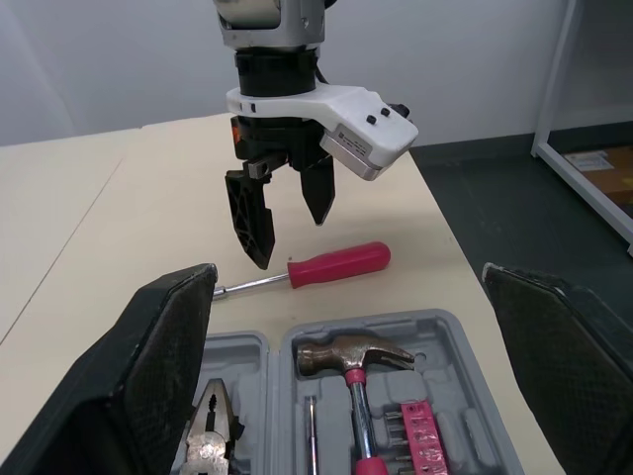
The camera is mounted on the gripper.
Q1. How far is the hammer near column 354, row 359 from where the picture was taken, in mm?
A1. 245 mm.

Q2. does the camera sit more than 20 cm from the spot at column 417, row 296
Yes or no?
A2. Yes.

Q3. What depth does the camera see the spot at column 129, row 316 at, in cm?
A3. 6.8 cm.

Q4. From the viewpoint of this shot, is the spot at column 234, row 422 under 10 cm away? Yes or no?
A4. No.

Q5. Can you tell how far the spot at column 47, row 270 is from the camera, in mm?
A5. 375 mm.

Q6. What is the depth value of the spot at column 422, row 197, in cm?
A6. 39.7 cm.

